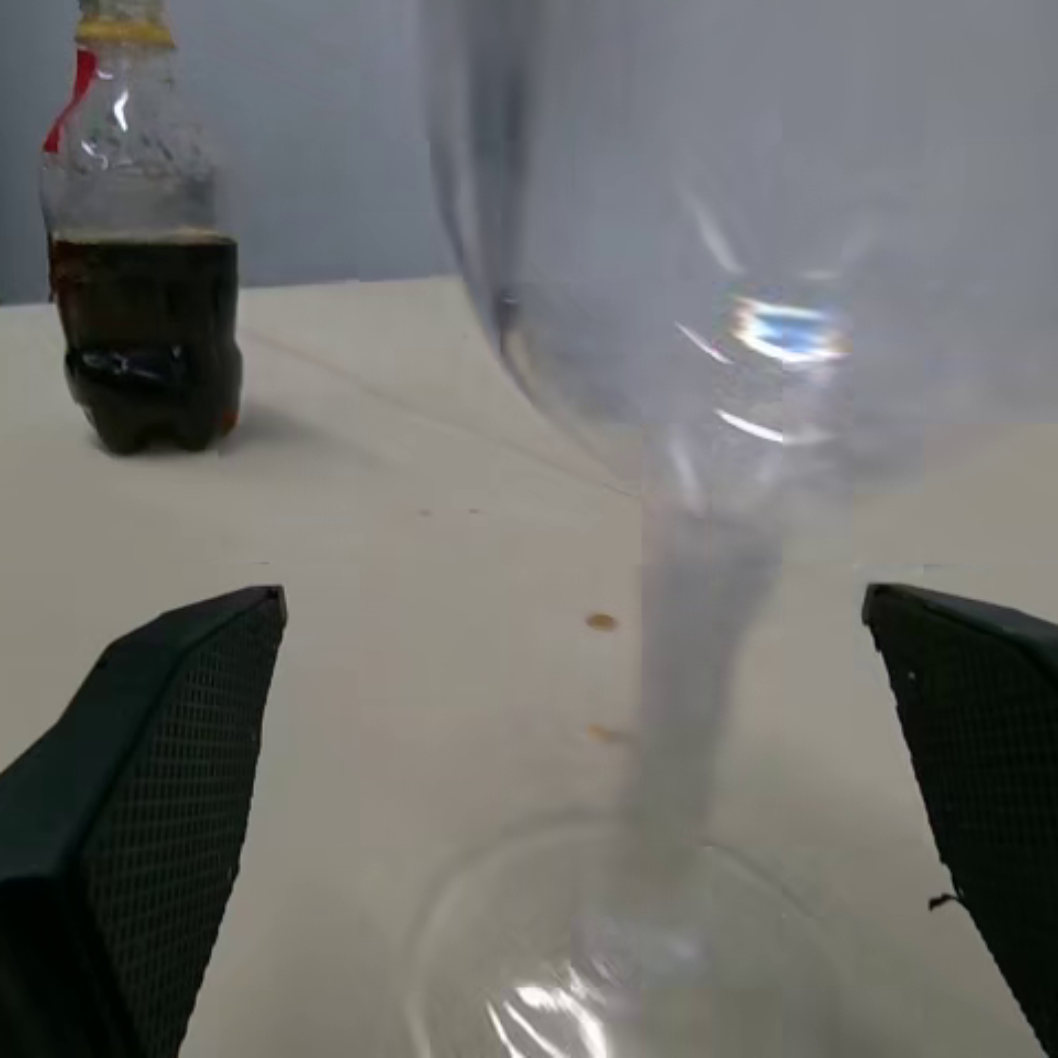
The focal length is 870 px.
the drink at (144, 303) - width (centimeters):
6
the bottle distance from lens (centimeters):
30
